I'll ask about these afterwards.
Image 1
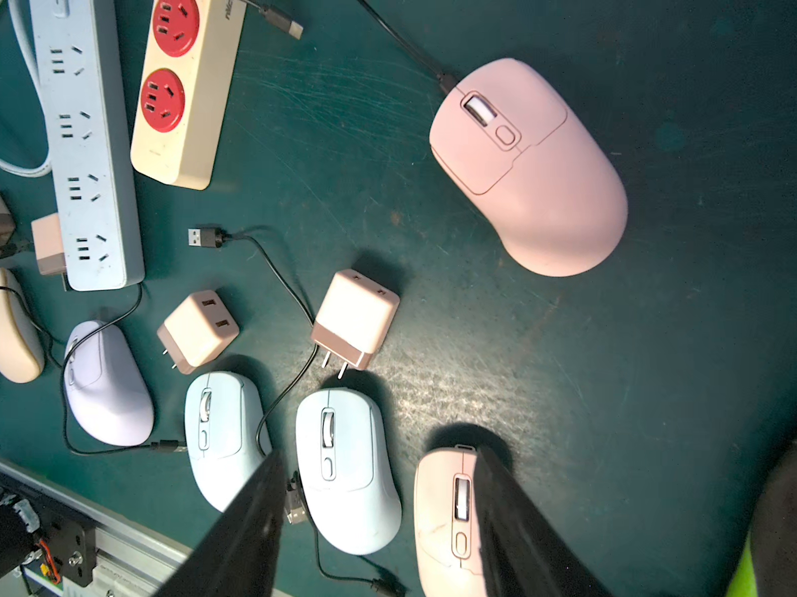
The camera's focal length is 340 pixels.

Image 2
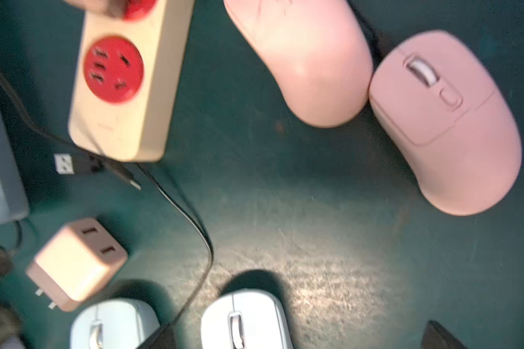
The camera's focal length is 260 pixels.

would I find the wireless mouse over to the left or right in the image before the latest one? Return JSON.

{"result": "right"}

